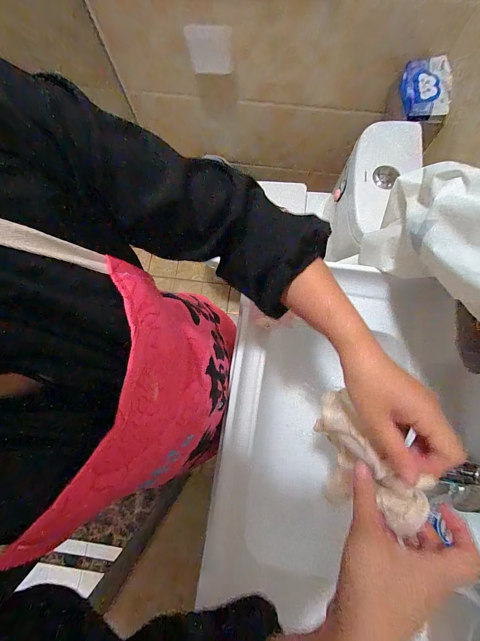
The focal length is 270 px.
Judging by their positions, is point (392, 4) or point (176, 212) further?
point (392, 4)

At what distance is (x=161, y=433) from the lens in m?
0.269

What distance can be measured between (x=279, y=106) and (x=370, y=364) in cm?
105.5

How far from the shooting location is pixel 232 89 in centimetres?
89.0

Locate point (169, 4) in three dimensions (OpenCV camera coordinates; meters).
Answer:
(-0.198, -0.885, 0.751)

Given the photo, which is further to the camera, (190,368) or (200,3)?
(200,3)

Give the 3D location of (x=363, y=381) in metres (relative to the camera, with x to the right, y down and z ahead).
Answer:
(0.120, 0.060, 0.261)

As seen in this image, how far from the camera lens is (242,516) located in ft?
1.855

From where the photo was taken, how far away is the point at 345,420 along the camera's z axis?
31.7 centimetres

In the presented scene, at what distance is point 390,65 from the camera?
2.582 feet

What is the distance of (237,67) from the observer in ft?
2.809

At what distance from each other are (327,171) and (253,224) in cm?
112.6

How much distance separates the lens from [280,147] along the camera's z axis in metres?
1.096

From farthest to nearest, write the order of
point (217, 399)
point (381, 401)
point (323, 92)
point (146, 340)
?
point (323, 92) > point (217, 399) > point (381, 401) > point (146, 340)

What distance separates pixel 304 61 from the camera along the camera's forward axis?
2.795 ft

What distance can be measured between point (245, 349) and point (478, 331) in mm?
386

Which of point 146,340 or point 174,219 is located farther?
point 174,219

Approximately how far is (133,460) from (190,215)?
241 millimetres

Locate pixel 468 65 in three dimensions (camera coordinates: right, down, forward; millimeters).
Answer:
(560, -622, 649)

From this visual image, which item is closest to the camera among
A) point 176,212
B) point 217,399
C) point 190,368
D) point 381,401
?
point 381,401

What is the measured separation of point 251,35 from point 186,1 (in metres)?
0.190

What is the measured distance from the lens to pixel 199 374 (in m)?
0.358

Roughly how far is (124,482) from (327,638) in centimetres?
18.9
